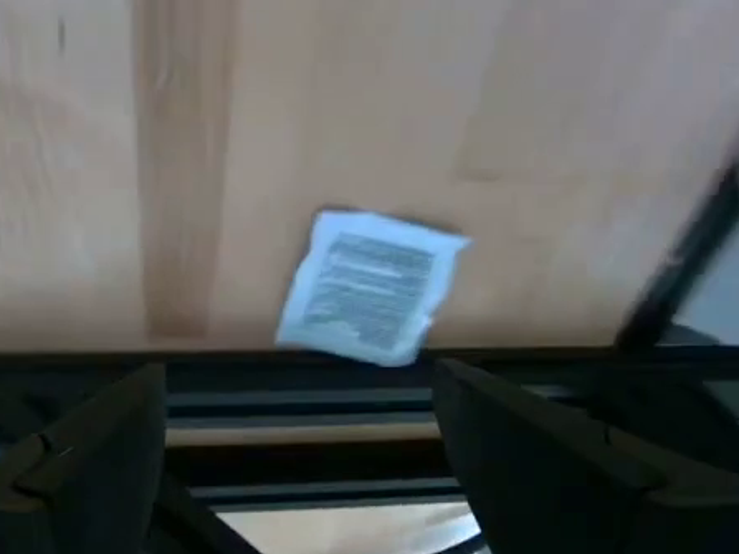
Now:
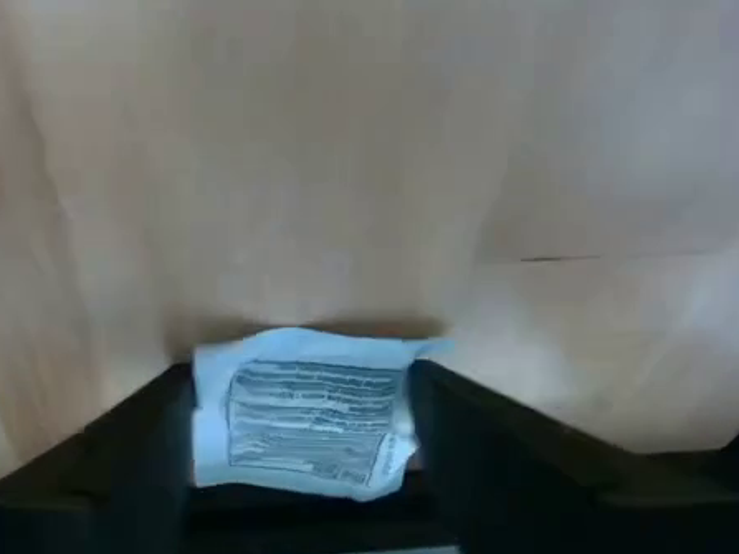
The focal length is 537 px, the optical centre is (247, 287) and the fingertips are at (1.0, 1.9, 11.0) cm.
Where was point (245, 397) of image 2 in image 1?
[333, 261]
